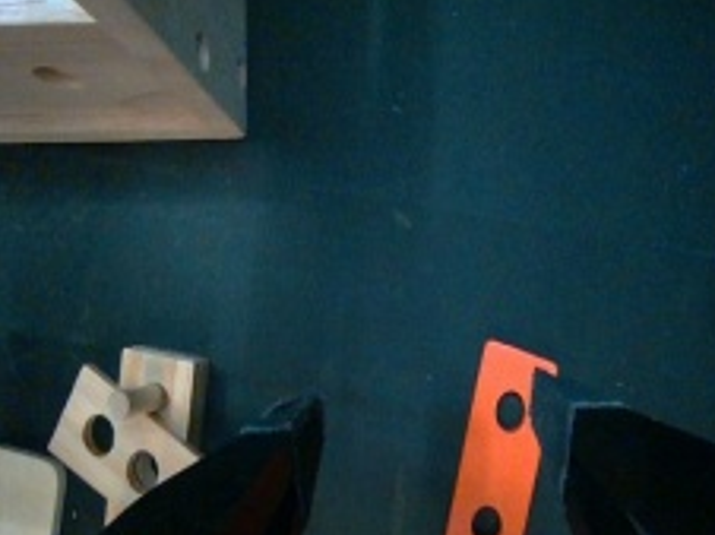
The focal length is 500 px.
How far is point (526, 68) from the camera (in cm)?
19.5
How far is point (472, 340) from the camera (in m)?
0.198
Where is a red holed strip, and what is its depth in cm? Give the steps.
Position in the image: (498, 470)
Edge pixels: (449, 516), (523, 531)
Apparent span = √((523 − 449)² + (531 − 516)²) = 76 px
Actual span ≈ 3.0 cm
Distance from the camera = focal length × actual span ÷ apparent span = 500 × 3.0 ÷ 76 = 19.7 cm
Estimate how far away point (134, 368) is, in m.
0.188
